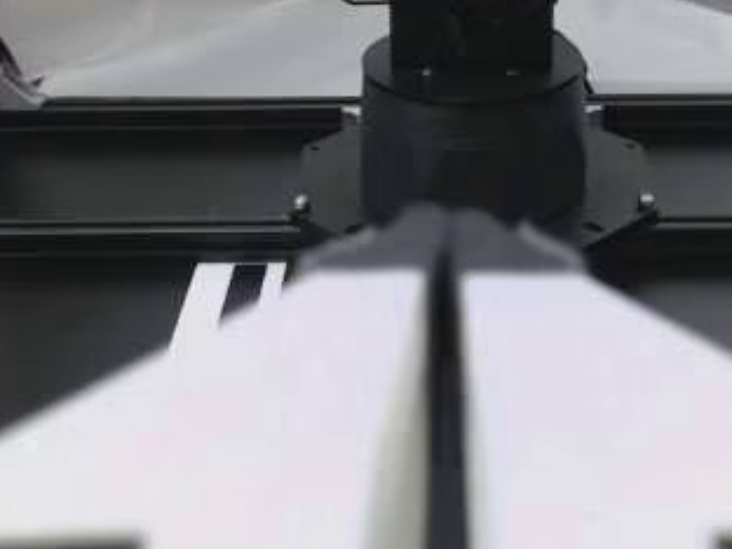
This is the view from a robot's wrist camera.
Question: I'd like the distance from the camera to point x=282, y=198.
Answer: 90.2 cm, roughly.

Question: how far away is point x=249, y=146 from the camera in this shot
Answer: The camera is 96.8 cm from point x=249, y=146.

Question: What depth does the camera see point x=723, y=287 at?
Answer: Approximately 77.2 cm.

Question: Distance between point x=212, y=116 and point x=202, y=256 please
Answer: About 19.0 cm, straight-line.

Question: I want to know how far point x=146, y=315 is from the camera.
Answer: Approximately 77.1 cm.

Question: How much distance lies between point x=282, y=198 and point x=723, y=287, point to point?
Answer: Just about 27.4 cm.

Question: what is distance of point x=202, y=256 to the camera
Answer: About 82.4 cm.

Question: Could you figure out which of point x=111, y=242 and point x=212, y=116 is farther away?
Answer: Point x=212, y=116 is the farther one.

